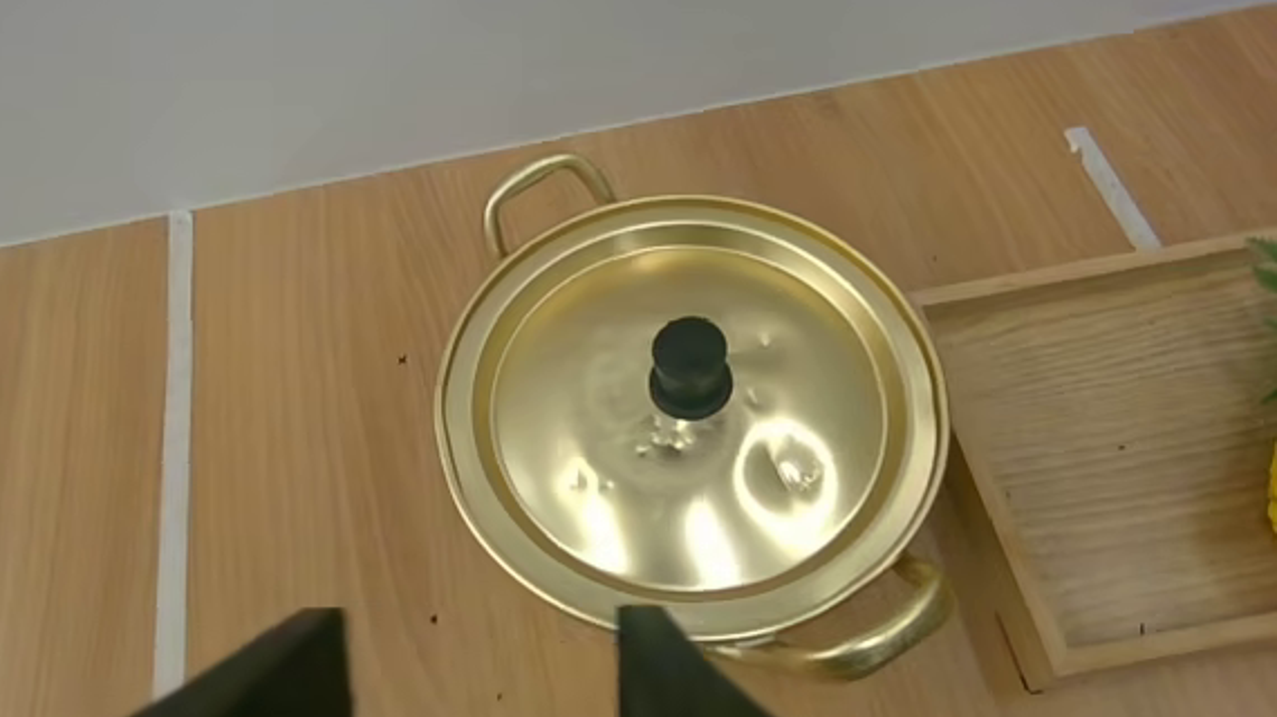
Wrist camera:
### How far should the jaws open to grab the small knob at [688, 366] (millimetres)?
The small knob at [688, 366]: about 24 millimetres.

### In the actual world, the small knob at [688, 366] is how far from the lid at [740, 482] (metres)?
The distance is about 0.041 metres.

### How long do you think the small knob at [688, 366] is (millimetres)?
About 34 millimetres, I think.

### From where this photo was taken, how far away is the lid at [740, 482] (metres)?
0.276 metres from the camera.

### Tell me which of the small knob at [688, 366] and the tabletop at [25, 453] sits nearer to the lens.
The small knob, by the look of it.

